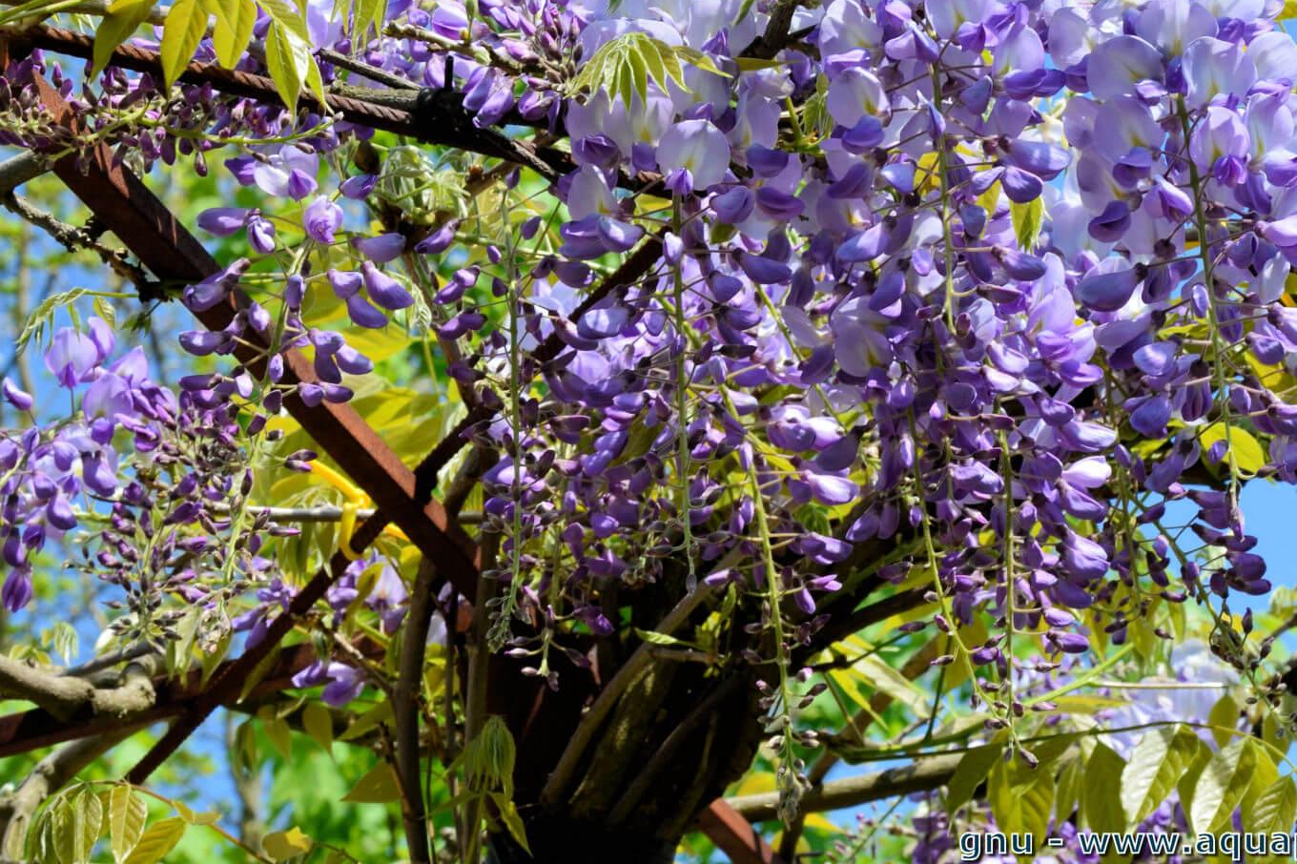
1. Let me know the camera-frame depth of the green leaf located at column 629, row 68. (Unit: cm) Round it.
101
